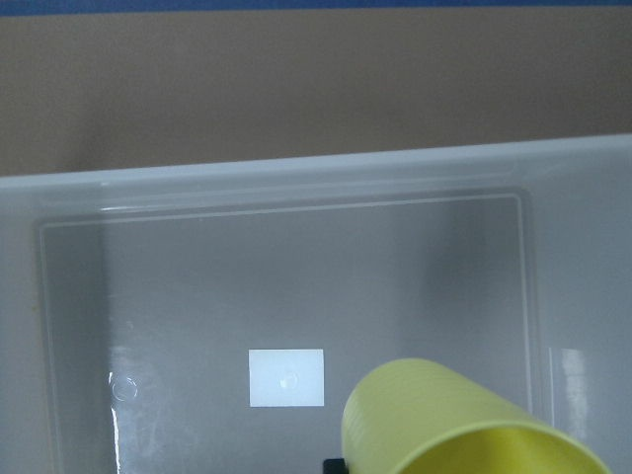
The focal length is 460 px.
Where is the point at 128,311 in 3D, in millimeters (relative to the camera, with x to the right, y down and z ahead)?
(-114, 44, 280)

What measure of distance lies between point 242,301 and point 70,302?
0.346 ft

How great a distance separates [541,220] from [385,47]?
0.137 metres

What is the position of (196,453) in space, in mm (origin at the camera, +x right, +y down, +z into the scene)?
(-74, 132, 283)

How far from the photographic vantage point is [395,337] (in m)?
0.277

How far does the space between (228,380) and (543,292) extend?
197mm

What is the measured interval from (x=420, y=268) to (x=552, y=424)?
0.124 meters

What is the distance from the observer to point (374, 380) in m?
0.189

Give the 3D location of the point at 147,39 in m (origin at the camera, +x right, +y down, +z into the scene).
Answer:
(-0.100, -0.119, 0.271)

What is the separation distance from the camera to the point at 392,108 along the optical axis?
27.1 cm

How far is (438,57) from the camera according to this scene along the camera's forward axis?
26.9 cm

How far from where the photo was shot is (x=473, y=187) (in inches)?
10.72

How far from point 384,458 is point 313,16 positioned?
0.780 ft

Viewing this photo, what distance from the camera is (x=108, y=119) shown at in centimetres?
27.4

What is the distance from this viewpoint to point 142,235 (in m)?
0.278

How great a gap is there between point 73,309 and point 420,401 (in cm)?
21.9

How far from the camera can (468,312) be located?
27.6 cm

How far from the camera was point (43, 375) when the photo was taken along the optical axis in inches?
11.07
